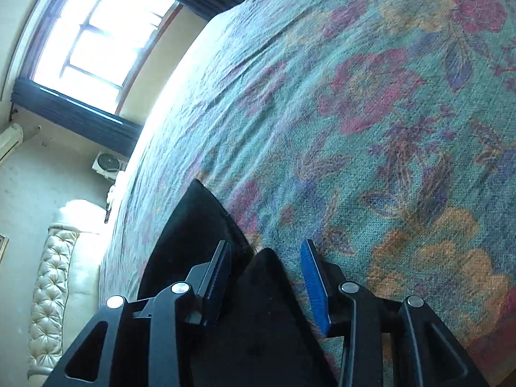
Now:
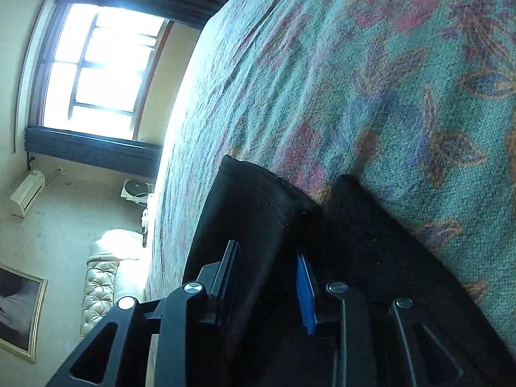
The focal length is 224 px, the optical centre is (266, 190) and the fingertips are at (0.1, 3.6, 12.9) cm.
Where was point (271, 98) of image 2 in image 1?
[239, 143]
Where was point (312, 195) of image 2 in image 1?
[247, 236]
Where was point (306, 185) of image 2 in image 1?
[245, 226]
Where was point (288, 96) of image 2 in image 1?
[251, 149]
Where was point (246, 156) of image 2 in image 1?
[210, 183]
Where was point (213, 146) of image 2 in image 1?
[187, 159]
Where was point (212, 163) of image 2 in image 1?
[183, 175]
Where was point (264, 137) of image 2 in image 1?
[226, 175]
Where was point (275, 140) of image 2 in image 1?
[233, 182]
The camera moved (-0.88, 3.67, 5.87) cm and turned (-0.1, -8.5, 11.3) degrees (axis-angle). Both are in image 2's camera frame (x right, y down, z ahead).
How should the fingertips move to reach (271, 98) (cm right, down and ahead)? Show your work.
In image 1: (239, 143)
Lens distortion: too large to triangulate
Estimated depth ~ 20.5 cm
Right of the camera ~ 0.5 cm
Down from the camera ~ -8.9 cm
Offset = (right, down, depth) - fingertips = (0.5, -8.9, 20.5) - (0.1, 3.6, 12.9) = (0.4, -12.5, 7.6) cm
Between the fingers? no
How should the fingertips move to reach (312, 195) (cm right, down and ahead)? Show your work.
In image 1: (247, 236)
Lens distortion: small
Without the rotation = (247, 236) rotated by (0.1, 8.5, -11.3) degrees = (289, 235)
Parallax in y = 235 - 195 = 40 px
Pixels from centre = 235 - 190 = 45 px
Depth = (focal length * move down - pixels from centre * move ahead) / parallax = (224 * 3.67 - 45 * 5.87) / 40 = (822.08 - 264.15) / 40 = 557.93 / 40 = 13.9 cm
Right of the camera = (x - centre x) * depth / focal length = (312 - 266) * 13.9 / 224 = 2.9 cm
Down from the camera = (y - centre y) * depth / focal length = (195 - 190) * 13.9 / 224 = 0.3 cm
Offset = (right, down, depth) - fingertips = (2.9, 0.3, 13.9) - (0.1, 3.6, 12.9) = (2.8, -3.3, 1.0) cm
Between the fingers? no
